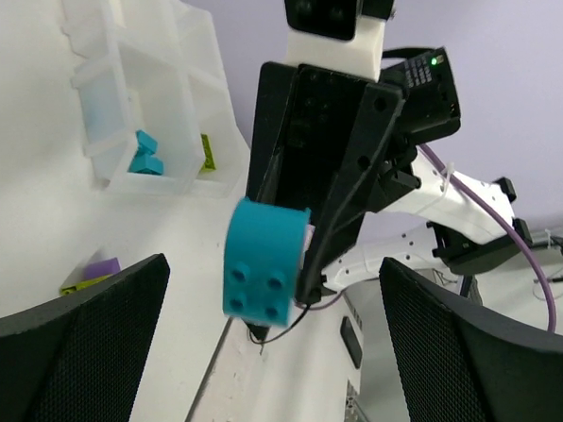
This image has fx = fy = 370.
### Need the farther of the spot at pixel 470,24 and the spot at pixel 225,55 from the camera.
the spot at pixel 225,55

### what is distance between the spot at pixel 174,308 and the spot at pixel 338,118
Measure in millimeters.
390 mm

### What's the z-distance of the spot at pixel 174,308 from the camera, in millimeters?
506 mm

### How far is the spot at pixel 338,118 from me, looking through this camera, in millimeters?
215 mm

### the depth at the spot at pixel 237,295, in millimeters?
154 mm

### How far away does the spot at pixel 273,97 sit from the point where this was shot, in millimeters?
210 mm

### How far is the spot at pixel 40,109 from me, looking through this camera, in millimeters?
406 mm

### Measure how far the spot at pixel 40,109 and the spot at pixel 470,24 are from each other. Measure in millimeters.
651 mm

